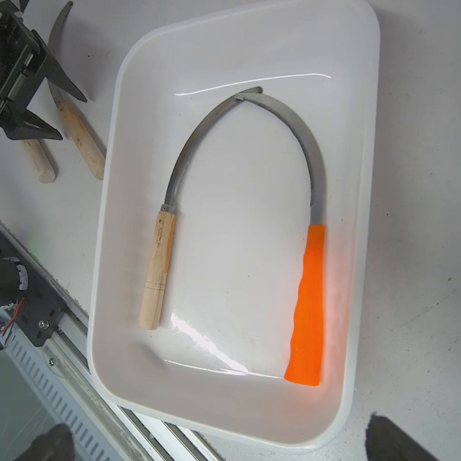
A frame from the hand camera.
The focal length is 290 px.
Input: If the gripper and the orange handle at column 307, row 335 were listed in the camera's left-to-right order, would the orange handle at column 307, row 335 come first?
Output: no
Input: Moving the wooden handle at column 163, row 232 only sideways to close the gap with the orange handle at column 307, row 335, does it go left or right?
Output: right
